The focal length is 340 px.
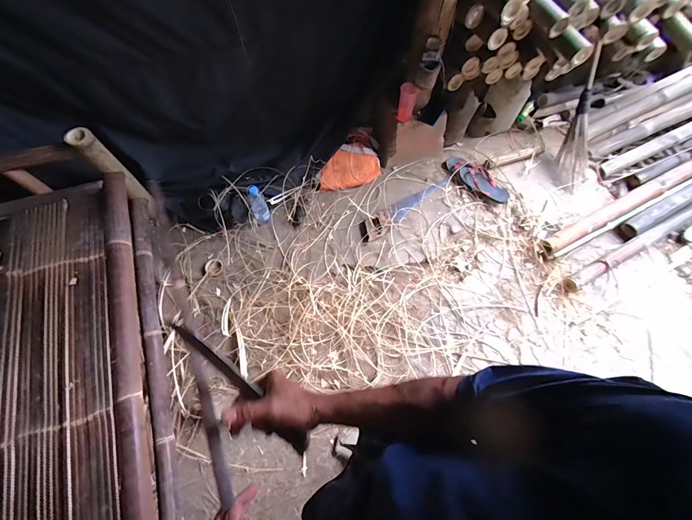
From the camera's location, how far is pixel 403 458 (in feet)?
1.239

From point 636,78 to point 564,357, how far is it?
150.2 centimetres

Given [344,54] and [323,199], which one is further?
[323,199]

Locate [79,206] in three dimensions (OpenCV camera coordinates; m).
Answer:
(-0.962, -0.191, 1.214)

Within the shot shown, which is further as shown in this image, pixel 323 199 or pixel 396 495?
pixel 323 199

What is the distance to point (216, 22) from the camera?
1003 millimetres

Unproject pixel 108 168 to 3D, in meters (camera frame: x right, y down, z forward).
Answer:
(-0.854, -0.329, 1.212)

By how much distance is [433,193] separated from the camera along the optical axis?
159.9cm

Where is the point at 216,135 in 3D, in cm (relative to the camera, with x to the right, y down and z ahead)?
(-53.7, -51.5, 139.7)

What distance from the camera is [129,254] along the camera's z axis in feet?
3.765

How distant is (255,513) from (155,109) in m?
1.458

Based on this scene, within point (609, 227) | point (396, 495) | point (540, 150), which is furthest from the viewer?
point (540, 150)

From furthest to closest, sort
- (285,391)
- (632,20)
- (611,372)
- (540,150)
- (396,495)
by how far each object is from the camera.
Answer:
(540,150), (611,372), (632,20), (285,391), (396,495)

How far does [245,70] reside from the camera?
3.843 ft

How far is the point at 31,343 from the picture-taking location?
1.004 meters

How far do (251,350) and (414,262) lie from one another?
0.773 meters

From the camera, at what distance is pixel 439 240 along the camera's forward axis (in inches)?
60.31

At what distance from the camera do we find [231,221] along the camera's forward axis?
146.6 centimetres

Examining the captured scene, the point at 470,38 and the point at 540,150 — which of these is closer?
the point at 470,38

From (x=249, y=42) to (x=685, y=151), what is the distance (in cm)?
215.9

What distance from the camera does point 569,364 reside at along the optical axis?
1.321m

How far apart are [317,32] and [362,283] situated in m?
0.980

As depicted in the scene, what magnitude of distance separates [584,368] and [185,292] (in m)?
1.637
